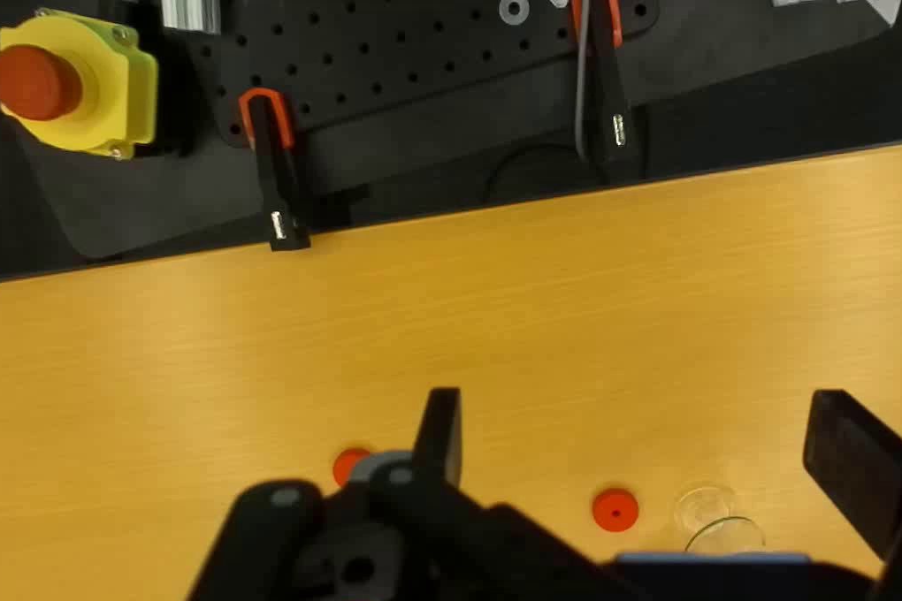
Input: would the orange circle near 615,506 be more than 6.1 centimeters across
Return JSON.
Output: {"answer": false}
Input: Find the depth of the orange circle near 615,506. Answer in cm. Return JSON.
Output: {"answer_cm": 53.2}
